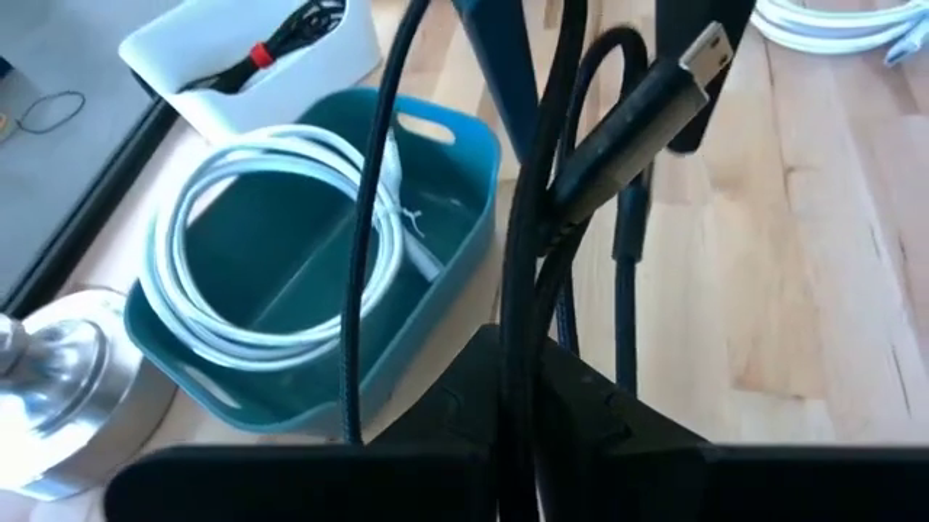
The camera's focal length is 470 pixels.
alignment offset from the gripper's centerline to the metal plug at (709, 52): Right: 36 millimeters / up: 63 millimeters
